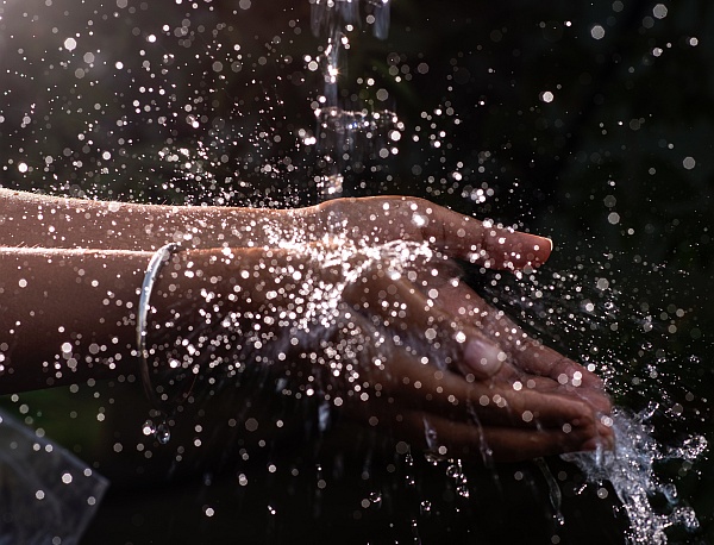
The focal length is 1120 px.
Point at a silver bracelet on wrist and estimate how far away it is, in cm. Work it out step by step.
Pixel: (144, 314)
Endpoints: (154, 406), (161, 246)
Size in pixels = √((161 − 154)² + (406 − 246)²) = 160 px
Real size ≈ 6.3 cm
Depth = focal length × real size / size in pixels = 1120 × 6.3 / 160 = 44.1 cm
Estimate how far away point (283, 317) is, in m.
0.435
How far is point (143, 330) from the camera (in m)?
0.434
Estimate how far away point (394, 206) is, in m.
0.605
